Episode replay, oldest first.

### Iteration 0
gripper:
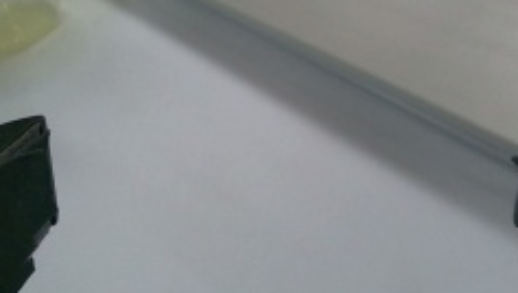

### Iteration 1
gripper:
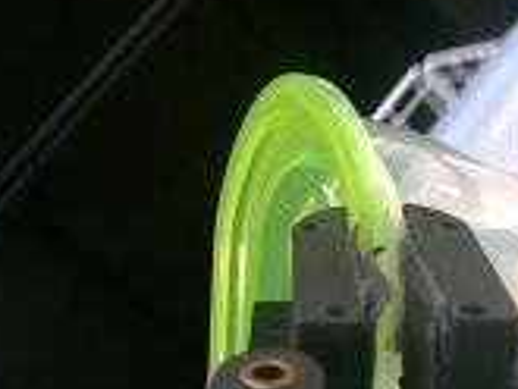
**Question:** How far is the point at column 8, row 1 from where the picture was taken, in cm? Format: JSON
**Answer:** {"value_cm": 115.7}

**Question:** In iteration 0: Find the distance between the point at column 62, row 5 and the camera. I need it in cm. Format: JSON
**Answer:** {"value_cm": 38.5}

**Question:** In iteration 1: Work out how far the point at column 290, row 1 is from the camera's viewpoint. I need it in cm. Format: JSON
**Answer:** {"value_cm": 132.7}

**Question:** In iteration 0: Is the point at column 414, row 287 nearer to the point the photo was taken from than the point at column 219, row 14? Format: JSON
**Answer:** {"value": true}

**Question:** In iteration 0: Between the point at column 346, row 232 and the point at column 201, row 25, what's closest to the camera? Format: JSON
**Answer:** {"value": "point at column 346, row 232"}

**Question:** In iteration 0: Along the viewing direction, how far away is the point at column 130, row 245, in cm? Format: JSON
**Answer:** {"value_cm": 24.0}

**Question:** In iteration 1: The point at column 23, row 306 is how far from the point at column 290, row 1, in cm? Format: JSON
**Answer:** {"value_cm": 74.2}

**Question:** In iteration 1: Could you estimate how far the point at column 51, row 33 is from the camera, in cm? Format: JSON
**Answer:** {"value_cm": 118.5}

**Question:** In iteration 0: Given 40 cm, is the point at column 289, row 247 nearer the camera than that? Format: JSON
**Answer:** {"value": true}

